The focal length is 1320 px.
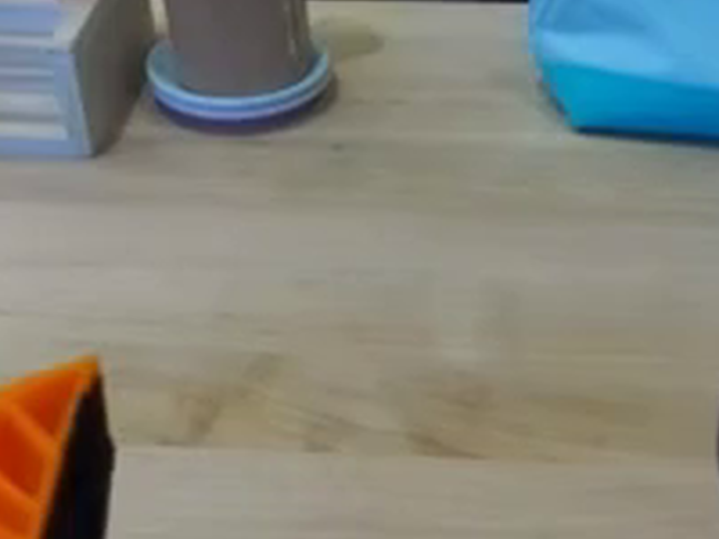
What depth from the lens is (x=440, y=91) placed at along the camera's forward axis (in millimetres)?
577

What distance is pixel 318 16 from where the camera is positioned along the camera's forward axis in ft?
2.102

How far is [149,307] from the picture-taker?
0.462 m

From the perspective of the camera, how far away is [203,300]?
46.4 centimetres

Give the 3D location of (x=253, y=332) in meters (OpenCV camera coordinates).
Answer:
(-0.036, 0.022, 0.448)

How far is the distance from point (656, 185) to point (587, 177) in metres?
0.027

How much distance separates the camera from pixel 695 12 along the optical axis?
524 millimetres

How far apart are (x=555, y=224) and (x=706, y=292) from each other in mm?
65

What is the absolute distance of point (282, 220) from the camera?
1.645 feet

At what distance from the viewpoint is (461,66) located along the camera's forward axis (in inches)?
23.40

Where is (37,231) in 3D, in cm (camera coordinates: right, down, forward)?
(-12.1, -1.4, 50.1)

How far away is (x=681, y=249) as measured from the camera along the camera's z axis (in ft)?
1.574

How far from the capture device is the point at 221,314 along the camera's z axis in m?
0.458

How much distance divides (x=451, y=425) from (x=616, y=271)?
10.1cm

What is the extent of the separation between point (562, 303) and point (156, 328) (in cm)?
14.0

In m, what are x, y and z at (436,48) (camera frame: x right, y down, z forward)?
(0.036, -0.101, 0.611)

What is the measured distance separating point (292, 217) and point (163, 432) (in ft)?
0.402
